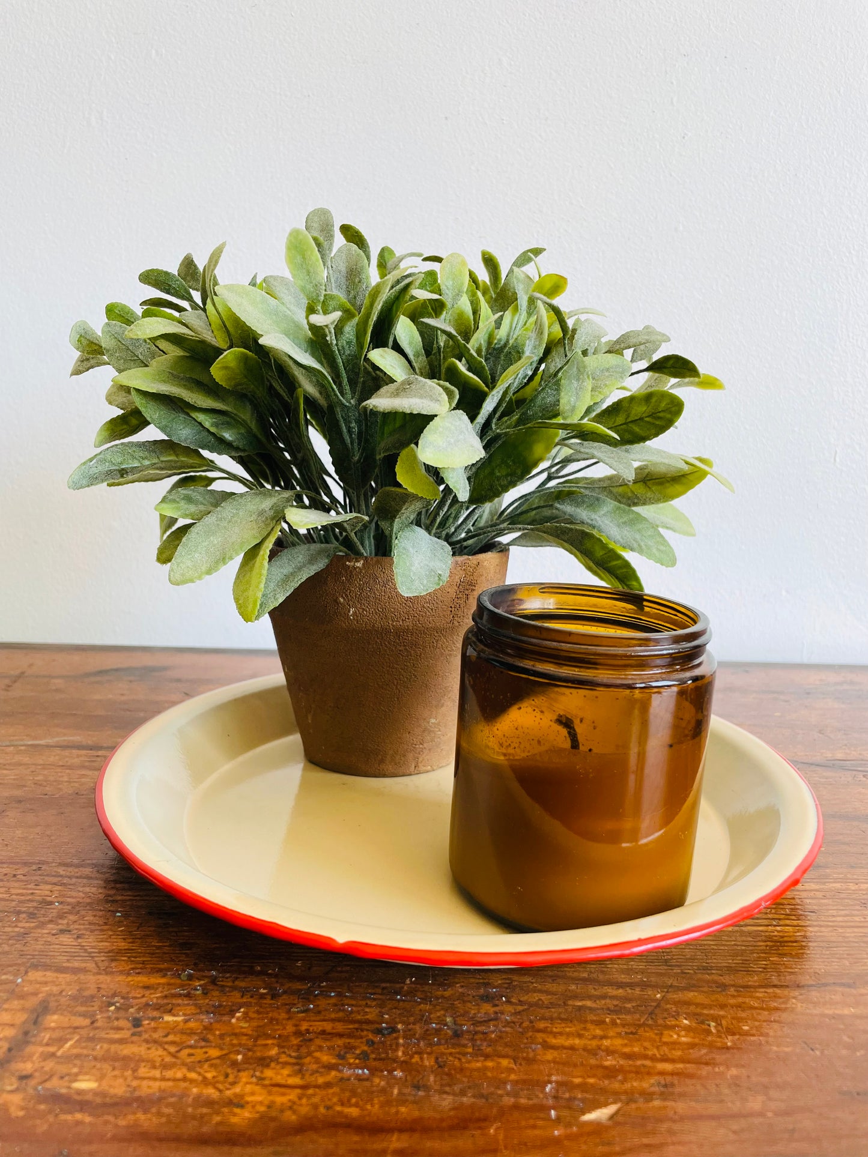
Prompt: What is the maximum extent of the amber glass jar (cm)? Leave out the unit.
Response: 9.7

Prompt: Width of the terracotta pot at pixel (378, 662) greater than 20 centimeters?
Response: No.

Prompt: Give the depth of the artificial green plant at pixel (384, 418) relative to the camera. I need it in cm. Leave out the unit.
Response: 37.9

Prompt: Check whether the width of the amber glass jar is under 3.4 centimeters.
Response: No.

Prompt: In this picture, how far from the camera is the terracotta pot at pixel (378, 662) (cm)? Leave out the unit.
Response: 41.4

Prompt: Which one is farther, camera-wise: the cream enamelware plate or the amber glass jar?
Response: cream enamelware plate

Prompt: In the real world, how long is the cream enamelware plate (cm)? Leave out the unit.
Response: 23.6

